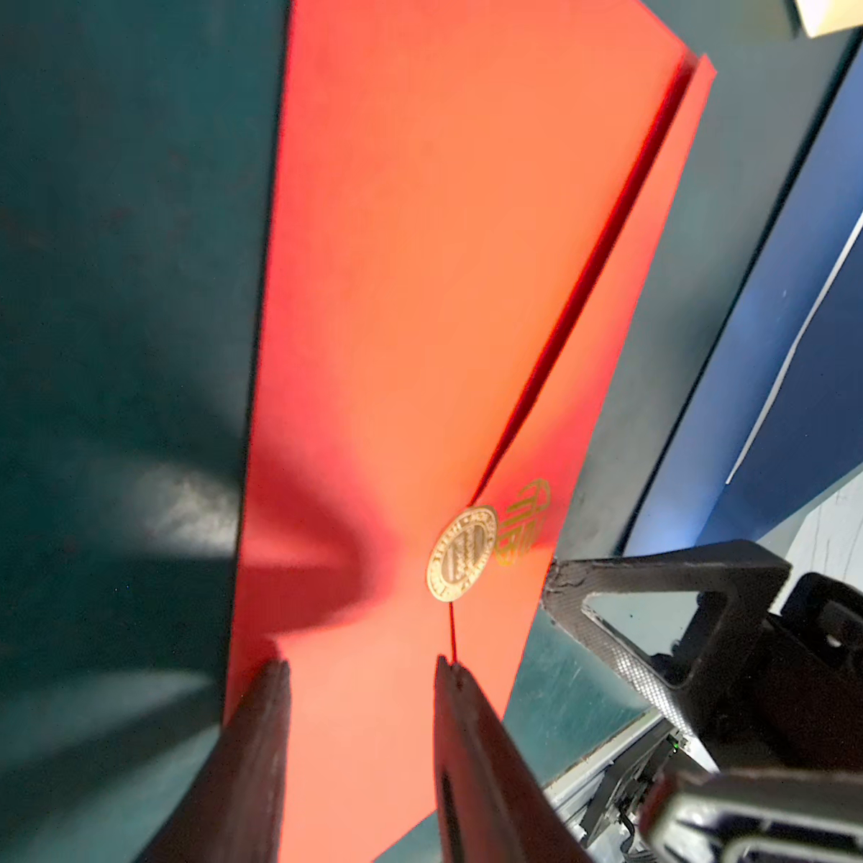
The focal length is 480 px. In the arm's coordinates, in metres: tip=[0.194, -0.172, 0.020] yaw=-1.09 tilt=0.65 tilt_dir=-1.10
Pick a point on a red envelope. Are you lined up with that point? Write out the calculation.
Red envelope: at (487, 130)
Where the gripper would land if it went straight down: (334, 647)
Error right in the image ~ 0.035 m
Error up in the image ~ 0.091 m
Image right, in the arm's axes = (cos(yaw), sin(yaw)) = (cos(-1.09), sin(-1.09)) = (0.462, -0.887)
Image up, in the arm's axes = (-sin(yaw), cos(yaw)) = (0.887, 0.462)
Move = error right * image right + error up * image up = 0.035 * (0.462, -0.887) + 0.091 * (0.887, 0.462) = (0.097, 0.011) m
New position = tip + move = (0.194, -0.172) + (0.097, 0.011) = (0.291, -0.161) m
Distance to move = sqrt(0.097**2 + 0.011**2) = 0.098 m
Lined up (within 0.02 m)? 0.098 >= 0.02, so no
